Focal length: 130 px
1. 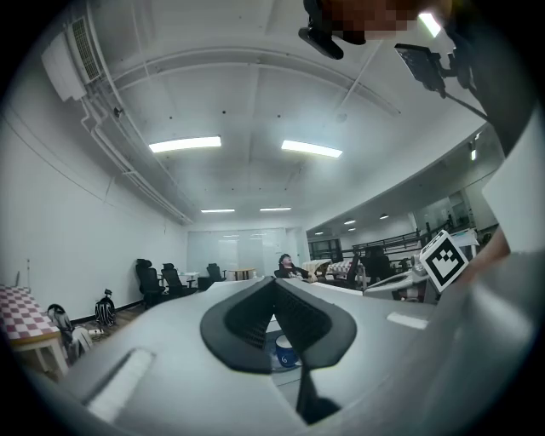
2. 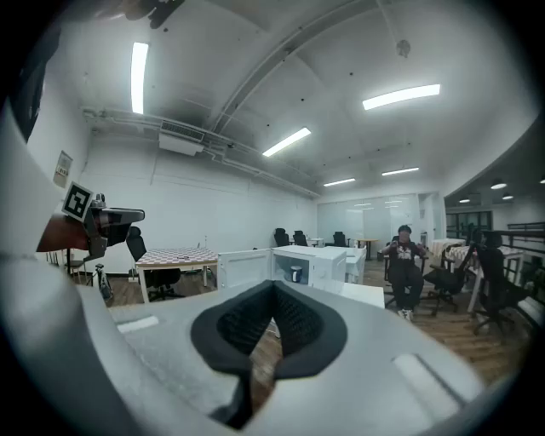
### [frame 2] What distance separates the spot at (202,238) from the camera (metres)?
3.16 metres

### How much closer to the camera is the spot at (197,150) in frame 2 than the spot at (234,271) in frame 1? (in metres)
1.99 metres

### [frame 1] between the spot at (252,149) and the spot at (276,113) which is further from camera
the spot at (252,149)

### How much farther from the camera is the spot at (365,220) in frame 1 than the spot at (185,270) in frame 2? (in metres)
4.36 metres

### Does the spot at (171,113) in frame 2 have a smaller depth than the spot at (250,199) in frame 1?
yep

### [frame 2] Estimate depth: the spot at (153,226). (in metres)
2.41 metres

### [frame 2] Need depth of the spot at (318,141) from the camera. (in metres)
3.64 metres

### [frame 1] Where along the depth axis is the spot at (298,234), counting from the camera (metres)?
6.58 metres

